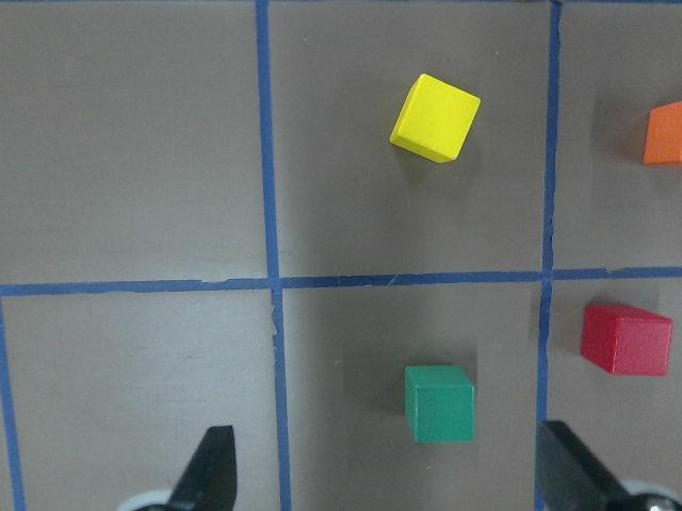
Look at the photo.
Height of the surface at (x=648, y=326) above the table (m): 0.05
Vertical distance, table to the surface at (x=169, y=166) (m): 0.00
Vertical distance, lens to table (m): 0.43
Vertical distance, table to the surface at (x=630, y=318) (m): 0.05
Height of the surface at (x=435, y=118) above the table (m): 0.05
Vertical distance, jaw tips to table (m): 0.28
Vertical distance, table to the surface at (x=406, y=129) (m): 0.05
